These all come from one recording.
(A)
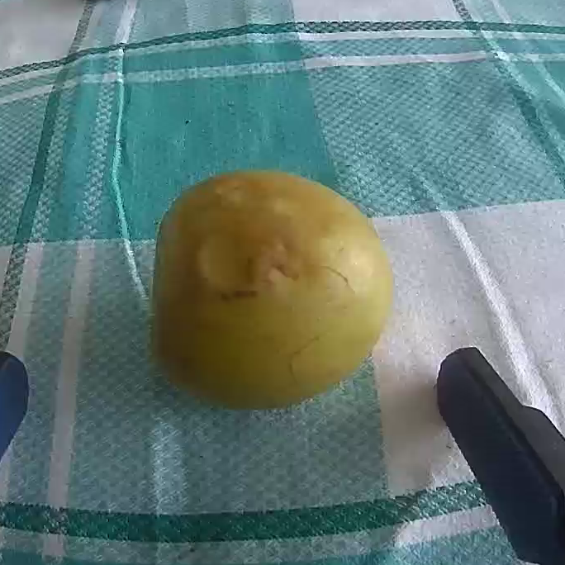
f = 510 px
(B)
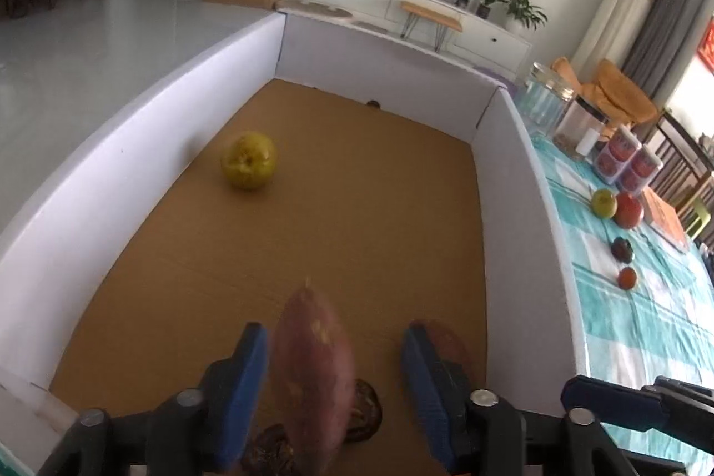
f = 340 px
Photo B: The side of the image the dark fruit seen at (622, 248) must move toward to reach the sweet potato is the left.
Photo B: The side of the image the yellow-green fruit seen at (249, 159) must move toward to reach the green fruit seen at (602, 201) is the right.
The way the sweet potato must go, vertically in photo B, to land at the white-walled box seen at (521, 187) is up.
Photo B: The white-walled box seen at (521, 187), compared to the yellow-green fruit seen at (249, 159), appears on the right side in the image.
